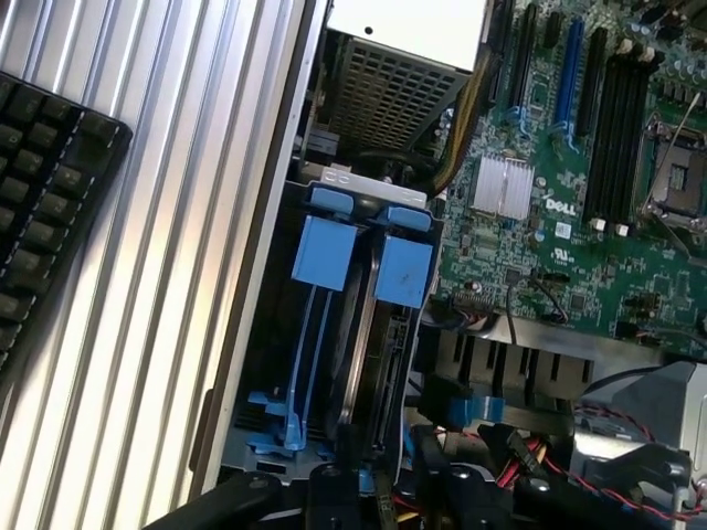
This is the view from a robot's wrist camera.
Camera-to-spot at pixel <636, 136> range? Reply in plain English. Answer: Looking through the camera, the spot at pixel <636, 136> is about 34.9 cm away.
What's the range from the camera to the black keyboard at pixel <44, 221>? Reply in plain English. Answer: Measured from the camera, the black keyboard at pixel <44, 221> is 27.0 cm away.
In terms of distance to the camera, which is greater: the spot at pixel <239, 329> or the spot at pixel <436, 349>? Reply in plain English. Answer: Between the spot at pixel <239, 329> and the spot at pixel <436, 349>, the object deeper in the scene is the spot at pixel <436, 349>.
i need the depth for the spot at pixel <491, 57>
Reply in plain English. Answer: In this image, the depth of the spot at pixel <491, 57> is roughly 24.9 cm.
What's the camera's distance to the spot at pixel <314, 293>? Reply in plain English. Answer: From the viewpoint of this photo, the spot at pixel <314, 293> is 19.2 cm away.
Depth to the spot at pixel <63, 430>, please. Reply in plain English. Answer: The spot at pixel <63, 430> has a depth from the camera of 29.8 cm.
